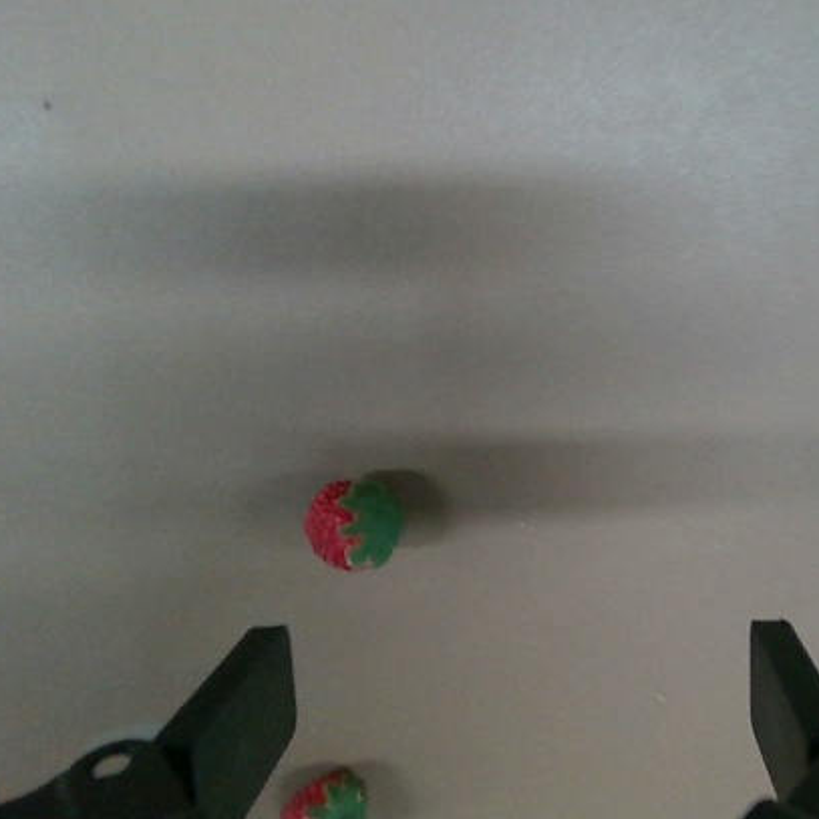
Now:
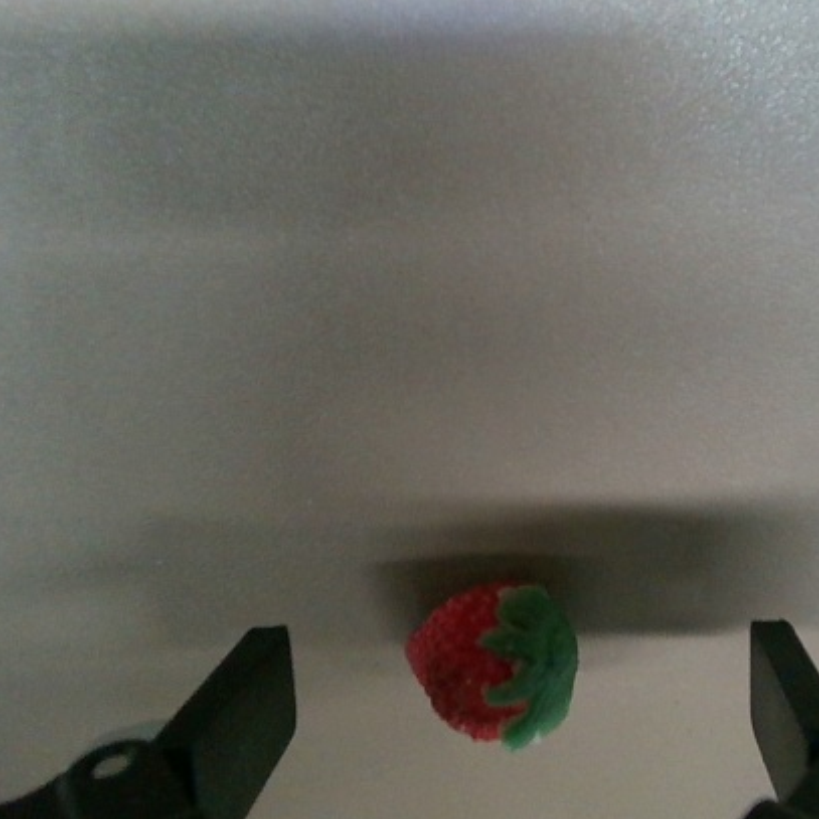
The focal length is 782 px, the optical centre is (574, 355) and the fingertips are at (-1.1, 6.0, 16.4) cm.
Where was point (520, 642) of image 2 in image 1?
[359, 503]
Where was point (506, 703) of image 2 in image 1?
[348, 537]
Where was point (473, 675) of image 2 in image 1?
[332, 524]
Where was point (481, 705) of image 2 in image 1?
[337, 542]
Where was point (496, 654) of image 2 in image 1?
[344, 509]
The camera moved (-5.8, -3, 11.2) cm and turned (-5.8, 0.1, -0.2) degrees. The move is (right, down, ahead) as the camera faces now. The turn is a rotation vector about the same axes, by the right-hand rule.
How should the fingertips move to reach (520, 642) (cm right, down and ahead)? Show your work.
Match in image 1: (359, 503)
Lens distortion: small
Corrected for the turn = (359, 503) rotated by (5.8, -0.1, 0.2) degrees = (360, 422)
Shift in y = 422 − 642 = -220 px
Pixels from centre = 422 − 355 = 67 px
Depth = (focal length × move down − pixels from centre × move ahead) ÷ shift = (782 × (-3) − 67 × 11.2) ÷ (-220) = (-2346 − 750.4) ÷ (-220) = -3096.4 ÷ (-220) = 14.1 cm
Right of the camera = (x − centre x) × depth ÷ focal length = (520 − 574) × 14.1 ÷ 782 = -1.0 cm
Down from the camera = (y − centre y) × depth ÷ focal length = (642 − 355) × 14.1 ÷ 782 = 5.2 cm
Offset = (right, down, depth) − fingertips = (-1.0, 5.2, 14.1) − (-1.1, 6.0, 16.4) = (0.1, -0.8, -2.3) cm
Would closing now pinch that exact spot? maybe
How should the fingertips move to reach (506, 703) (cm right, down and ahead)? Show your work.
Match in image 1: (348, 537)
Lens distortion: small
Corrected for the turn = (348, 537) rotated by (5.8, -0.1, 0.2) degrees = (350, 454)
Shift in y = 454 − 703 = -249 px
Pixels from centre = 454 − 355 = 99 px
Depth = (focal length × move down − pixels from centre × move ahead) ÷ shift = (782 × (-3) − 99 × 11.2) ÷ (-249) = (-2346 − 1108.8) ÷ (-249) = -3454.8 ÷ (-249) = 13.9 cm
Right of the camera = (x − centre x) × depth ÷ focal length = (506 − 574) × 13.9 ÷ 782 = -1.2 cm
Down from the camera = (y − centre y) × depth ÷ focal length = (703 − 355) × 13.9 ÷ 782 = 6.2 cm
Offset = (right, down, depth) − fingertips = (-1.2, 6.2, 13.9) − (-1.1, 6.0, 16.4) = (-0.1, 0.2, -2.5) cm
Would closing now pinch that exact spot? yes
